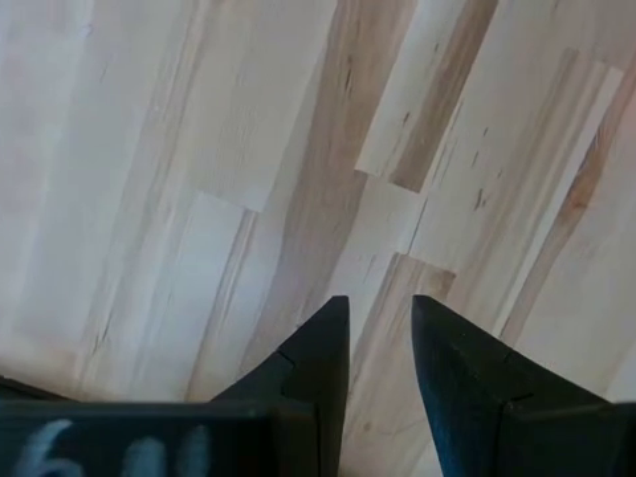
<question>I need to know if the surface at (x=233, y=31) is closer than 10 cm to the camera. Yes or no?</question>
<answer>No.</answer>
<question>Is the separation between the surface at (x=281, y=198) and the camera under 19 cm? Yes or no?</question>
<answer>No.</answer>
<question>Range to the surface at (x=278, y=237)? [cm]</question>
<answer>From the viewpoint of this photo, the surface at (x=278, y=237) is 28.2 cm away.</answer>
<question>Let me check the distance from the surface at (x=278, y=237) to the surface at (x=379, y=97). [cm]</question>
<answer>distance from the surface at (x=278, y=237) to the surface at (x=379, y=97) is roughly 10.9 cm</answer>
